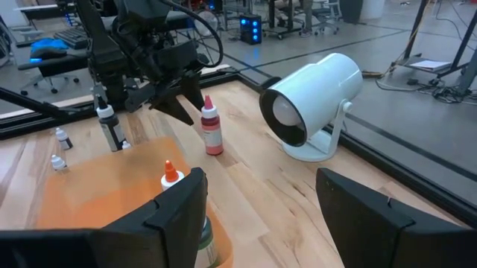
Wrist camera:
Question: Find the depth of the orange-tipped bottle at pixel [173, 176]. Use centimetres. Tell me briefly.
Answer: 24.0 centimeters.

Question: How far does the orange-tipped bottle at pixel [173, 176] sit to either side of the jaws, in centimetres? Answer in a sentence.
Answer: I'd say 7.6 centimeters left.

